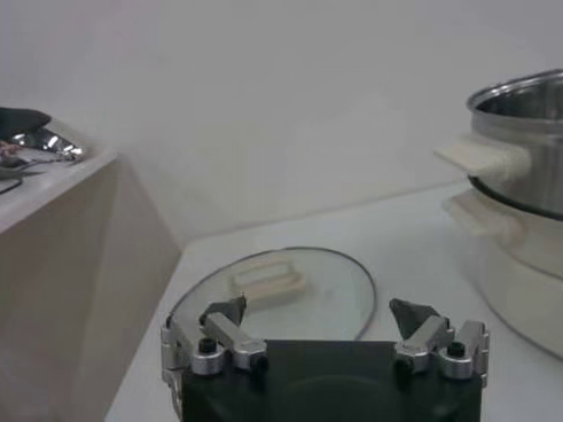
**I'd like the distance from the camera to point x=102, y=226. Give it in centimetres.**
Around 74.0 centimetres.

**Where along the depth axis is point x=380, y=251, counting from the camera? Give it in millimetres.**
The depth is 556 millimetres.

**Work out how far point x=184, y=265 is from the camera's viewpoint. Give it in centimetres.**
It's roughly 66.1 centimetres from the lens.

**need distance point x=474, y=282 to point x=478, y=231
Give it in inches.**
It comes to 6.4 inches.

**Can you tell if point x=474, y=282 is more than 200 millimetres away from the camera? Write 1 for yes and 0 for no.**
1

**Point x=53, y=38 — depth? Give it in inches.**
It's roughly 24.3 inches from the lens.

